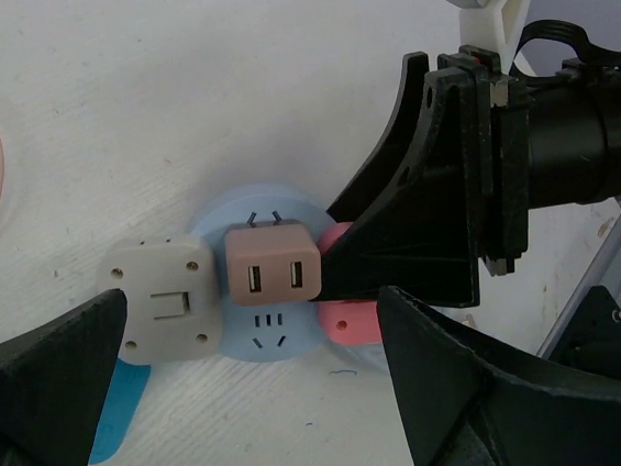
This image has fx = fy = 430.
Input: Starting above the white plug @ <165, 275>, does the gripper need to move left in the image to reach the round blue socket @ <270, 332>?
Output: no
Input: Which direction, left or right, in the camera's frame, would you tell someone to slide the gripper so it sits level with the white plug @ <165, 275> side to side?
Output: left
